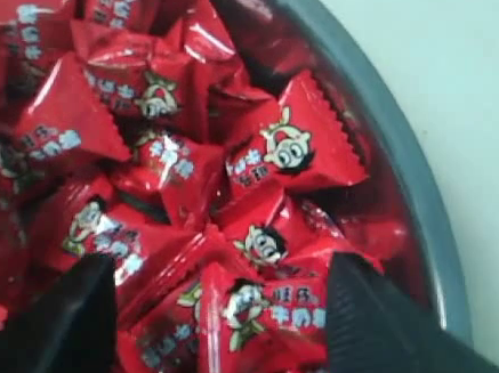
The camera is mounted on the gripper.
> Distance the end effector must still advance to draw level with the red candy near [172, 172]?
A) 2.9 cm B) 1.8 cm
A
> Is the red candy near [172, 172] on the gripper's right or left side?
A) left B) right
A
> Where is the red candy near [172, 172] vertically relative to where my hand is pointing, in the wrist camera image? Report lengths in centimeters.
1.5 cm up
